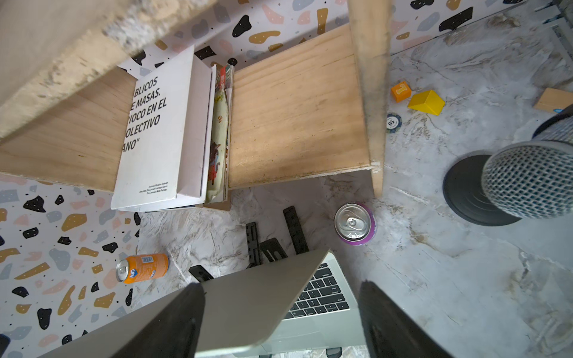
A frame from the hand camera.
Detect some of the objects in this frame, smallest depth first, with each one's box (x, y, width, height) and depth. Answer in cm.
- white book: [111, 46, 105, 165], 26.5 cm
- wooden shelf: [0, 25, 370, 167], 28.1 cm
- purple soda can: [334, 202, 43, 44], 30.9 cm
- black plastic strip: [188, 265, 26, 18], 35.5 cm
- yellow triangular block: [408, 90, 37, 25], 38.9 cm
- orange die: [391, 81, 21, 21], 42.0 cm
- poker chip: [386, 113, 16, 20], 42.3 cm
- black plastic strip: [283, 206, 26, 48], 44.6 cm
- black plastic strip: [246, 222, 16, 45], 49.9 cm
- orange soda can: [116, 254, 53, 30], 52.3 cm

